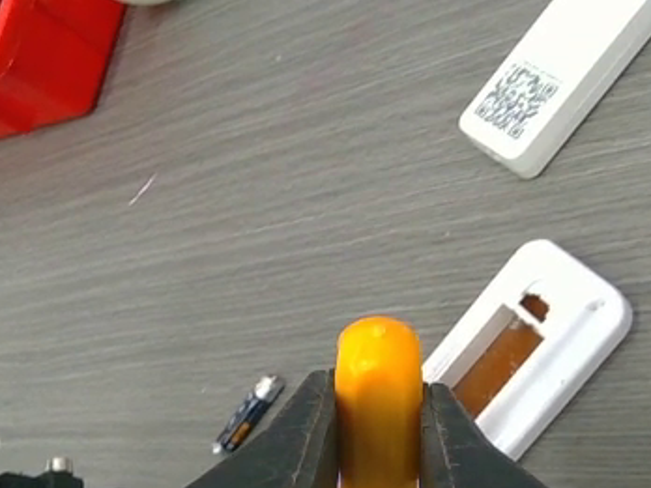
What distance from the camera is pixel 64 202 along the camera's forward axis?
492mm

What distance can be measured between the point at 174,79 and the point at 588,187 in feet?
0.937

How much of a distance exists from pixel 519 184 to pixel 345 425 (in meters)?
0.183

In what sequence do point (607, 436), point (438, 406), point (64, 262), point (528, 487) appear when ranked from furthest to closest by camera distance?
1. point (64, 262)
2. point (607, 436)
3. point (438, 406)
4. point (528, 487)

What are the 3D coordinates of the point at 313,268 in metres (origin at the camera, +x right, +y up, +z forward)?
(-0.005, -0.012, 0.338)

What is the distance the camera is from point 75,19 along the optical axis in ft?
1.628

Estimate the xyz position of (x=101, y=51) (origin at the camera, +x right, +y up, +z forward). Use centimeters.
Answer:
(-14.7, 12.7, 51.5)

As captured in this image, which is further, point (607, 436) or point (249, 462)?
point (607, 436)

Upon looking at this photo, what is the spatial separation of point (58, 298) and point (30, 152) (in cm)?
14.1

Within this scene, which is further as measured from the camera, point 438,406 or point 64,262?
point 64,262

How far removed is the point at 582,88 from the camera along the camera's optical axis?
0.877 feet

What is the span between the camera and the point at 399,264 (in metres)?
0.308

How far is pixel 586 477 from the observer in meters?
0.227

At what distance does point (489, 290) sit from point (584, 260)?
3.7 centimetres

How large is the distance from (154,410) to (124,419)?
2.2 centimetres

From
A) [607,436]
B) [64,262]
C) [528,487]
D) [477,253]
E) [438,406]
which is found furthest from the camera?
[64,262]

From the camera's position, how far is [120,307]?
0.414 meters

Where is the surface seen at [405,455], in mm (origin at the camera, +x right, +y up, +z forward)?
(14, -38, 129)

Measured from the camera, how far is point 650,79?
0.270m

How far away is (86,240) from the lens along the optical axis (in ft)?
1.510

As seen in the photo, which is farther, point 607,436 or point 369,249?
point 369,249

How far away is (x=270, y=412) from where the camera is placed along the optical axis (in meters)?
0.320

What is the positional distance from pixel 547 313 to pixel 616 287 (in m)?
0.029
